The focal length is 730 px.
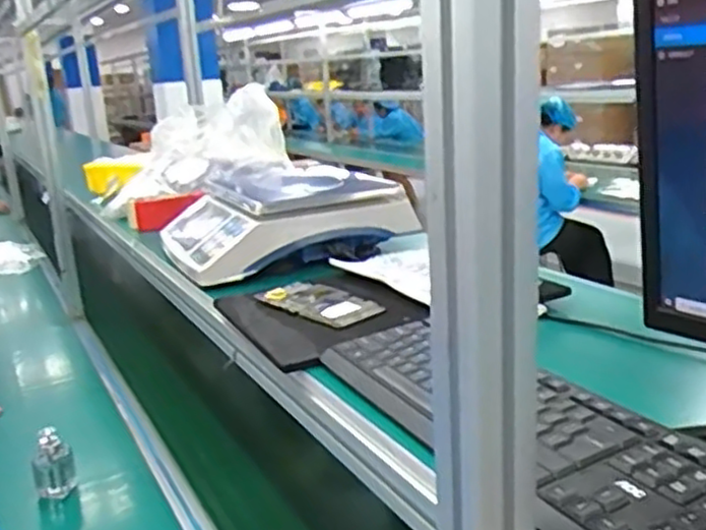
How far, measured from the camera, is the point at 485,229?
35.2 cm

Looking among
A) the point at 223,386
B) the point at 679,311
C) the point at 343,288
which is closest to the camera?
the point at 679,311

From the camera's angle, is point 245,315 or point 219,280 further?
point 219,280

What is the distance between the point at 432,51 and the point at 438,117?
0.031 metres

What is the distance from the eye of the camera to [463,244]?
360 millimetres

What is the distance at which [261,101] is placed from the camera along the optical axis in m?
1.674

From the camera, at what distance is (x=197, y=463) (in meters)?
1.349

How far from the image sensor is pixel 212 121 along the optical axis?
5.496ft

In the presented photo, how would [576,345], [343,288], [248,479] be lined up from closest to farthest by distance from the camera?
[576,345], [343,288], [248,479]

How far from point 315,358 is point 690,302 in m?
0.326

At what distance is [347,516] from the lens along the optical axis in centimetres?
122.1

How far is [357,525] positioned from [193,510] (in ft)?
0.899

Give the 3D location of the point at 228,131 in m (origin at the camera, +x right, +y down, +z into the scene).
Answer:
(-0.276, -0.294, 1.614)

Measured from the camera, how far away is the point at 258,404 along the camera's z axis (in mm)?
1634

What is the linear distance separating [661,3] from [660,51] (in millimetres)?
31

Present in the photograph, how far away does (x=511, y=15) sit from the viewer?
328 millimetres

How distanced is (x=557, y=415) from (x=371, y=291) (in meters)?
0.342

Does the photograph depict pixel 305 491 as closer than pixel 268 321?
No

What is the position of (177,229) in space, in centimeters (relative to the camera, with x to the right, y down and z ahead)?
(-27.4, -5.5, 114.0)

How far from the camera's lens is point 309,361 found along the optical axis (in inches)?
26.89

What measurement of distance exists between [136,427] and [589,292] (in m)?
0.987

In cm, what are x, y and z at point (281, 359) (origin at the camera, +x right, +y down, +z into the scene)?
(-6.6, 8.8, 67.7)
